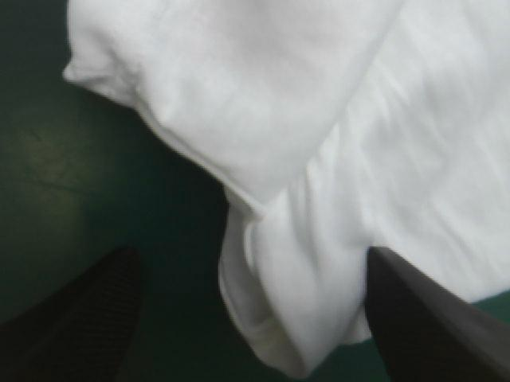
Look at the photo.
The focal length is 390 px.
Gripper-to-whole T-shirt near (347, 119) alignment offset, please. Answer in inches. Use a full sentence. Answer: For a straight-on approach to the whole T-shirt near (347, 119), shift the end effector 1.0 inches to the right and 1.9 inches up.
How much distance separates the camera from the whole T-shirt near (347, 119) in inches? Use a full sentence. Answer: The photo places the whole T-shirt near (347, 119) at a depth of 4.2 inches.
